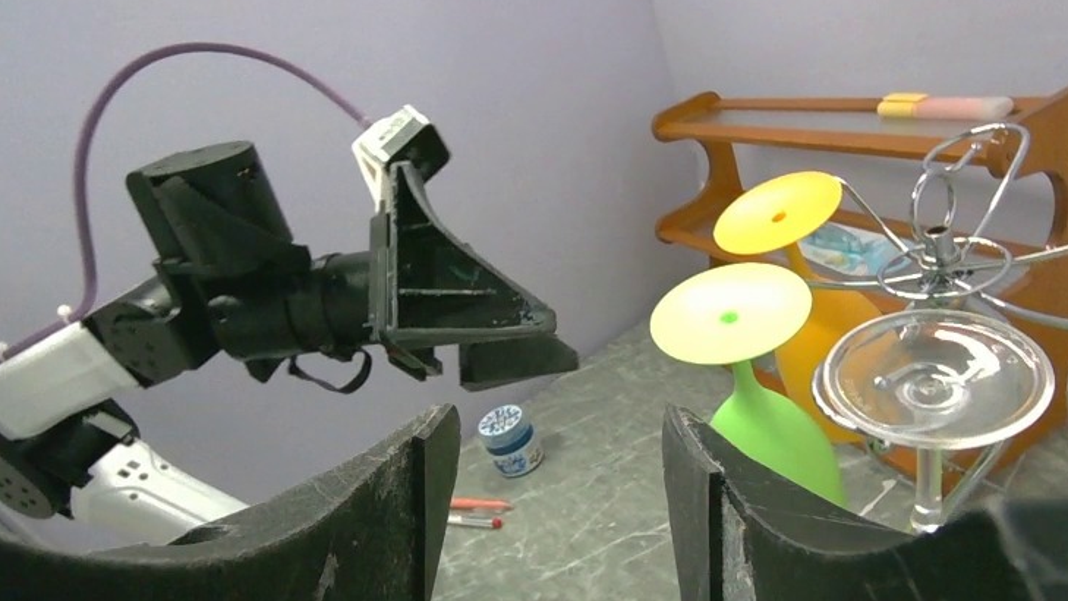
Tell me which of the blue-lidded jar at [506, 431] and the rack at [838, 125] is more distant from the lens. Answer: the blue-lidded jar
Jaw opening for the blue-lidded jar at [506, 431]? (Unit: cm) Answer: 6.3 centimeters
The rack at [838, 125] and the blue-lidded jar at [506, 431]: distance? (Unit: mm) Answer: 501 millimeters
